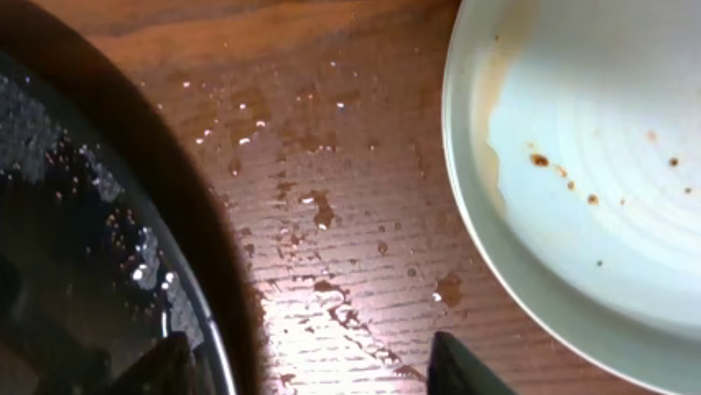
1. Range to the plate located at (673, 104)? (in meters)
0.175 m.
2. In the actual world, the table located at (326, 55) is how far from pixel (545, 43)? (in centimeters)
7.4 cm.
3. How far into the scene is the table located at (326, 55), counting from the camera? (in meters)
0.194 m.
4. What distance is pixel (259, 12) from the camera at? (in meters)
0.193 m.
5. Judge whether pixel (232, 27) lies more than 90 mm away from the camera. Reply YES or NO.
YES.
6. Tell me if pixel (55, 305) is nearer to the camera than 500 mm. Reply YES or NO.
YES.
